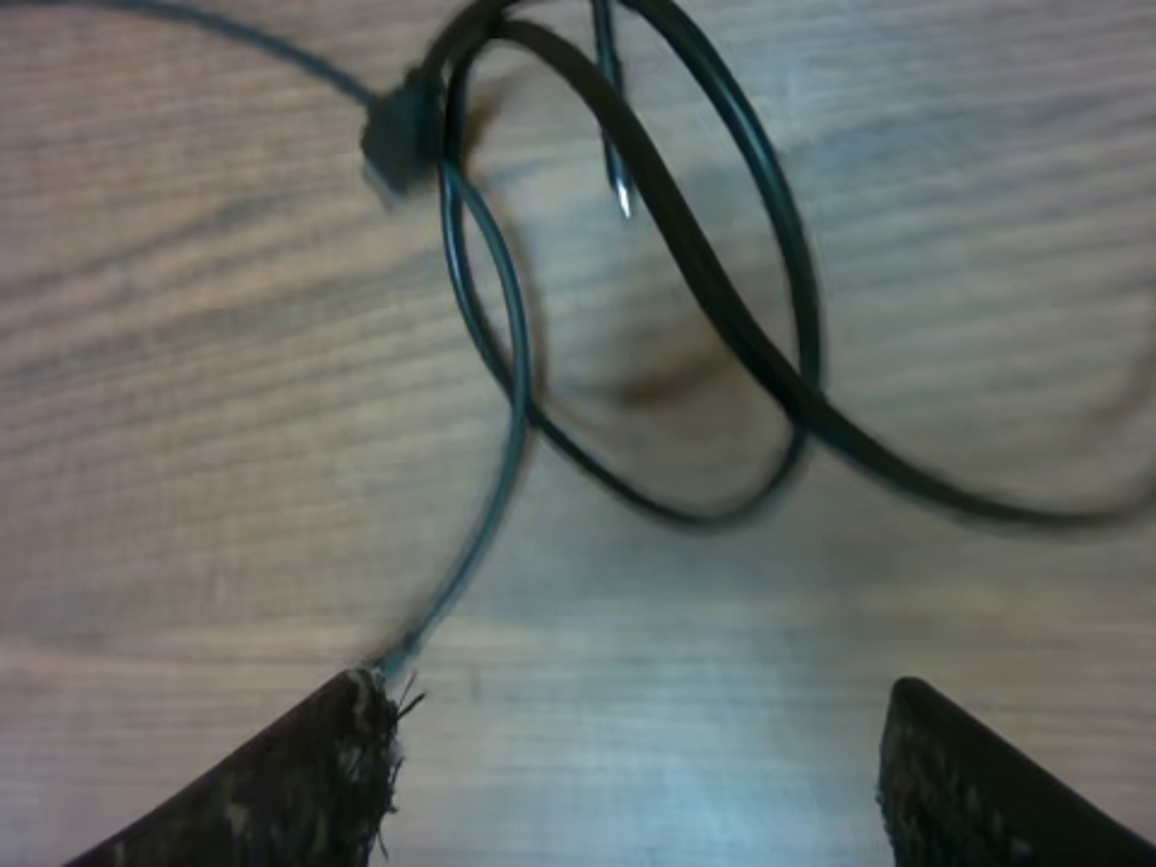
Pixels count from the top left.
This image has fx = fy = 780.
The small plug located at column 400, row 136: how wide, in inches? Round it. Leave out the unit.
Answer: 1
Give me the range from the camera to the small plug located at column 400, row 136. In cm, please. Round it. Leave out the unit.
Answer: 20
